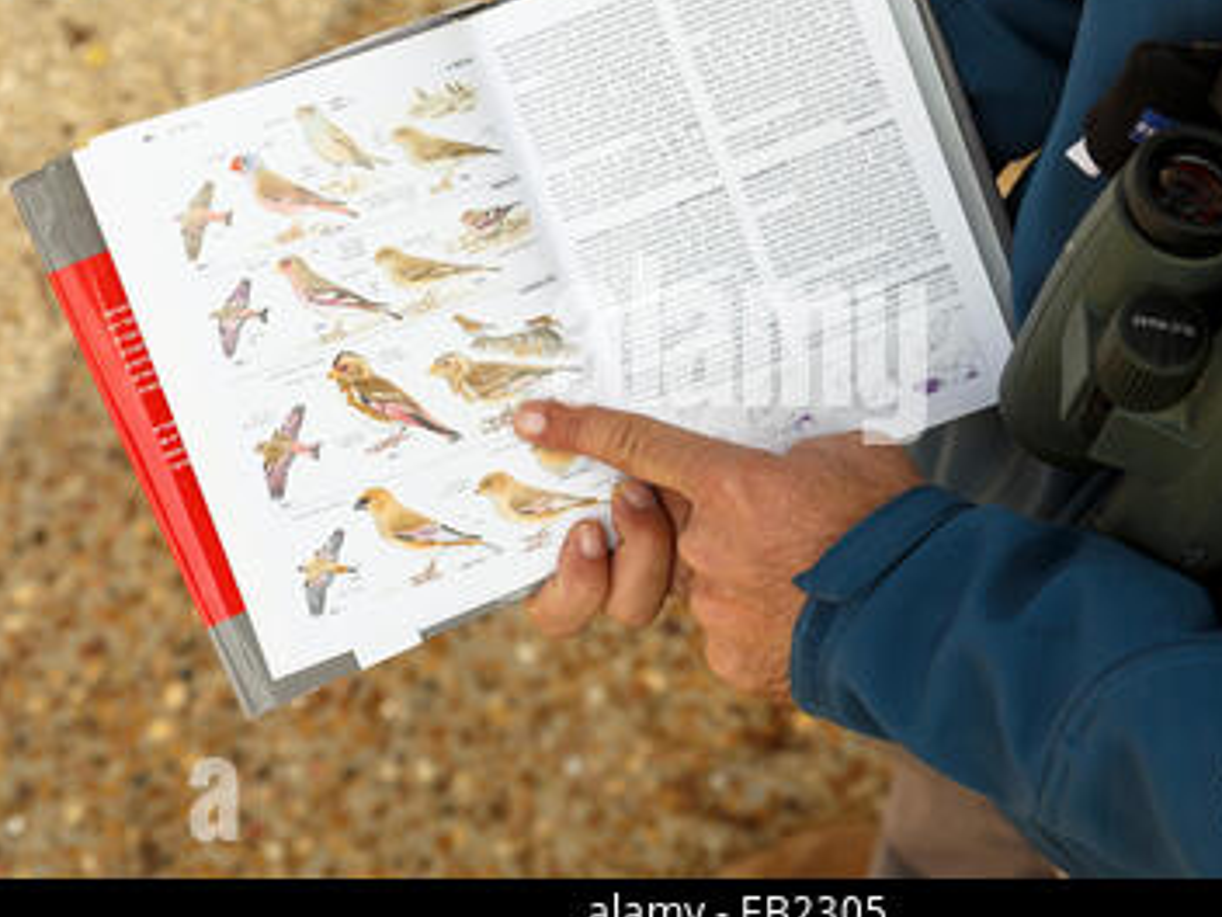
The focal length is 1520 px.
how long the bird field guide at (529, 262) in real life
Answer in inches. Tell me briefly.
13.4 inches or so.
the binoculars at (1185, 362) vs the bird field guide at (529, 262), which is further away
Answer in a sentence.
The bird field guide is more distant.
